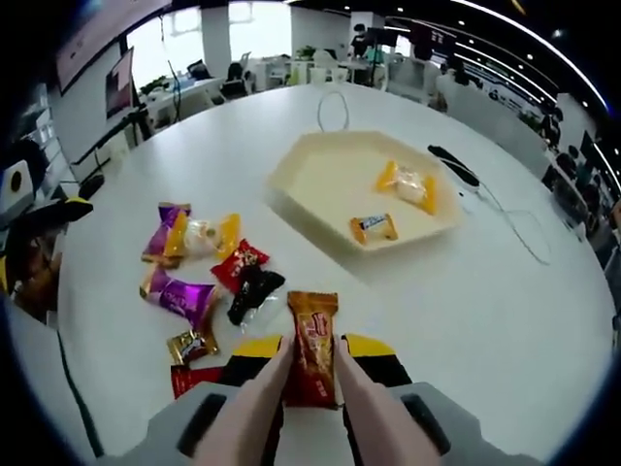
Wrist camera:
What's the camera depth reading for the yellow-wrapped sweet @ <408, 184>? [inches] Just the number. Answer: 8.3
Of the point at <271, 301> and the orange-brown wrapped candy bar @ <312, 335>, which sits deeper in the scene? Answer: point at <271, 301>
Work out how far the orange-brown wrapped candy bar @ <312, 335> is from the point at <287, 252>. [inches] Just the number. Answer: 3.1
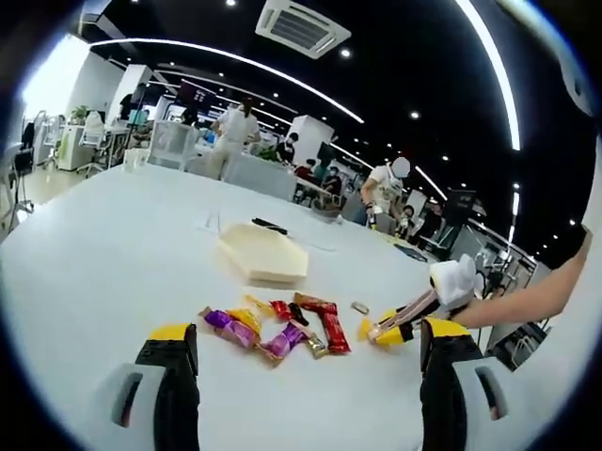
What's the camera depth reading for the yellow packet @ <364, 329>? [inches] Just the number. Answer: 13.0
Of the point at <185, 191> and the point at <198, 105>, which sits deeper in the scene? Answer: point at <198, 105>
Work out how far the yellow packet @ <364, 329> is from the point at <461, 224>. [inches] Just the number. Answer: 71.3
